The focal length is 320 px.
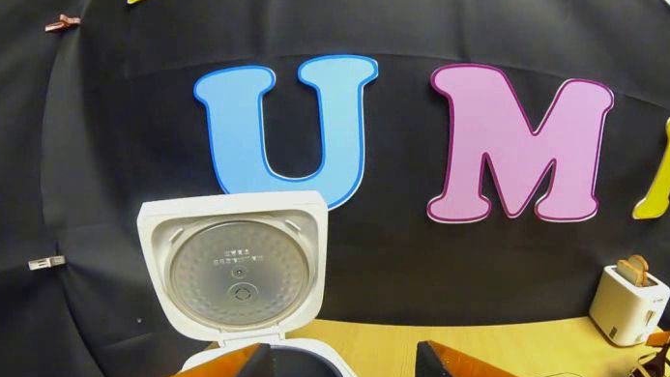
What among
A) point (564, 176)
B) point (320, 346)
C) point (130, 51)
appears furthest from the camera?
point (130, 51)

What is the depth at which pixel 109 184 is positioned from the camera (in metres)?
0.63

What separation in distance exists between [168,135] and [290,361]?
1.753 ft

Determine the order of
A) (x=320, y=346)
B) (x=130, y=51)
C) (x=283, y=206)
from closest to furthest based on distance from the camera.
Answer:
(x=283, y=206) < (x=320, y=346) < (x=130, y=51)

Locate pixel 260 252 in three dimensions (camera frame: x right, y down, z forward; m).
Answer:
(-0.097, 0.094, 0.387)

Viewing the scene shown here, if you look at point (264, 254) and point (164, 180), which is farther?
point (164, 180)

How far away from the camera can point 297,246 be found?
0.40m

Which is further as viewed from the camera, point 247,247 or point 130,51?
point 130,51

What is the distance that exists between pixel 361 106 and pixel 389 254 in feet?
1.04

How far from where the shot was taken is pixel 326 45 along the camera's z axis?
48.2cm

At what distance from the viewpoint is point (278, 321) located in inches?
17.51

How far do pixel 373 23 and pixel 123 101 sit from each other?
0.56 meters

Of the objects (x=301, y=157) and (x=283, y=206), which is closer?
(x=283, y=206)

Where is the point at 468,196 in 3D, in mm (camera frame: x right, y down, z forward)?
(238, 14, 517)

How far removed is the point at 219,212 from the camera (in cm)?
33.5

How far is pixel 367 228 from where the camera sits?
0.57 metres

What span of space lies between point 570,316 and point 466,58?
75.8 centimetres

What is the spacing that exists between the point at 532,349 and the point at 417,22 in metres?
0.81

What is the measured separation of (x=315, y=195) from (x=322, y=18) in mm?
356

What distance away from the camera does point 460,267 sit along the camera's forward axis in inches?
22.40

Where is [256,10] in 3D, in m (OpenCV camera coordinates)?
(-0.148, -0.382, 0.480)

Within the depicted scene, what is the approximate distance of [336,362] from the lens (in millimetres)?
378

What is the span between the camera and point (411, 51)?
1.517ft
